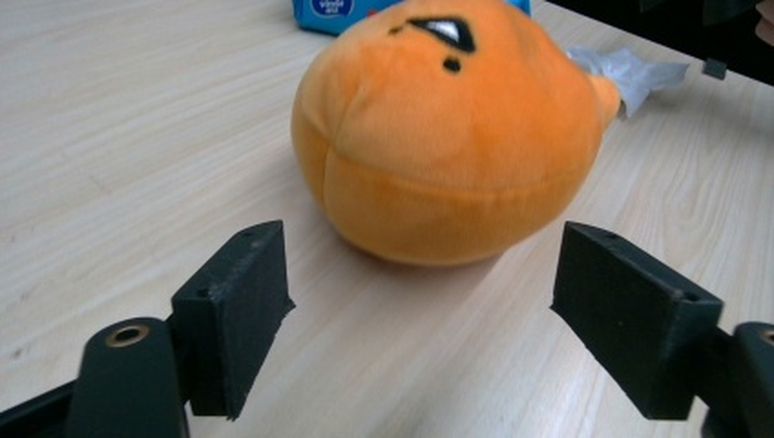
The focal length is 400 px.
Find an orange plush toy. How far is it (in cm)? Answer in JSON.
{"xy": [448, 137], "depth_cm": 13.2}
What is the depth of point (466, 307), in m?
0.183
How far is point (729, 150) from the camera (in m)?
0.313
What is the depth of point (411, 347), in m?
0.166
